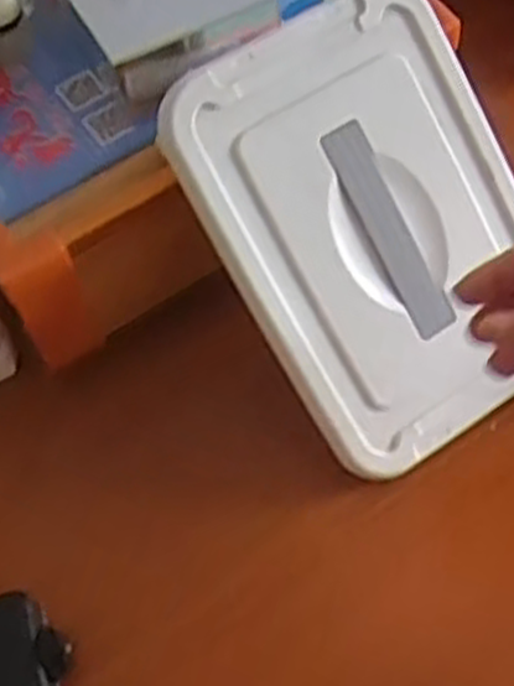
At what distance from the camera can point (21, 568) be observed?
1.853 feet

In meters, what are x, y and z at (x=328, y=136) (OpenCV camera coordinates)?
(0.040, -0.113, 0.542)

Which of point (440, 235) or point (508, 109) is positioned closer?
point (440, 235)

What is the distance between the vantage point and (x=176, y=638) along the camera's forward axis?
0.547 metres

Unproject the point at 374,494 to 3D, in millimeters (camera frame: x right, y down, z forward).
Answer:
(68, 87, 565)

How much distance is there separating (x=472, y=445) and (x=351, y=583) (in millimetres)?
107

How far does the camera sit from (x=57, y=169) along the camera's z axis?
56.8cm

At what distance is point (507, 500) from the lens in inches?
22.24

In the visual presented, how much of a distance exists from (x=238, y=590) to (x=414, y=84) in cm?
30.2

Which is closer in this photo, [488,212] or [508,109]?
[488,212]

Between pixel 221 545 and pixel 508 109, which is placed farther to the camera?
pixel 508 109

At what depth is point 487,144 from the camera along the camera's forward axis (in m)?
0.572

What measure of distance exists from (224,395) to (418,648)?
0.178m

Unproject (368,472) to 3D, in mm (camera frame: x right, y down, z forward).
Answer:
(64, 74, 565)

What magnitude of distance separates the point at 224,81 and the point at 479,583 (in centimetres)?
31.1

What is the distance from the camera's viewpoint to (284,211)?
21.27 inches

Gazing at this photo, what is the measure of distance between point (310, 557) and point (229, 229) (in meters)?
0.188

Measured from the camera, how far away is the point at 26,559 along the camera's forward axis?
0.567 metres

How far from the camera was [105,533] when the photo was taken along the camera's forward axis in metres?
0.567

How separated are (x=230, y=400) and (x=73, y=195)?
0.143 metres

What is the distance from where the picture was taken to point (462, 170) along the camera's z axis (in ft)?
1.870
